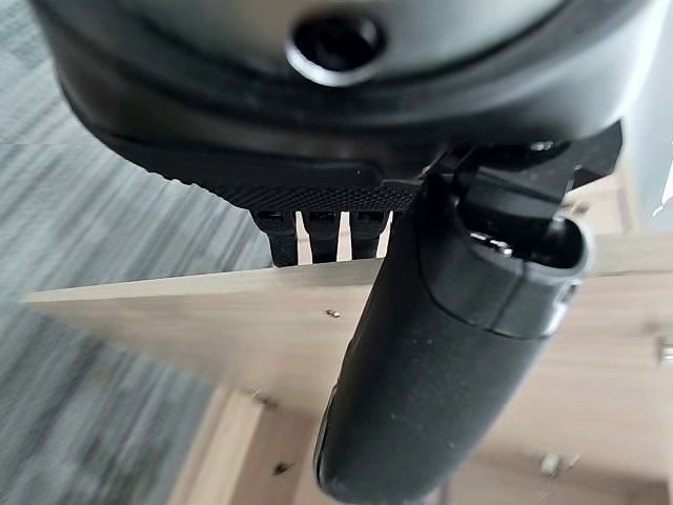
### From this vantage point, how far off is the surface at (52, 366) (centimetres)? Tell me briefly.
Along the camera's viewing axis, the surface at (52, 366) is 51.5cm out.

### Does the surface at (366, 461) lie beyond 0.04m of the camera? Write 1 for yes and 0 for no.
1

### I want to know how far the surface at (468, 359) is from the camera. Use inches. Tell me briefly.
From where the picture was taken, the surface at (468, 359) is about 2.4in away.

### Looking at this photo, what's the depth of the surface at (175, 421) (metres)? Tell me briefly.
The estimated depth of the surface at (175, 421) from the camera is 0.673m.

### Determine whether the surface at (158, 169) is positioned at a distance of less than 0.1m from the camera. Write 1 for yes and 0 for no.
1

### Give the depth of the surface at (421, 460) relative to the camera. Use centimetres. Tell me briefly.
The surface at (421, 460) has a depth from the camera of 7.7cm.

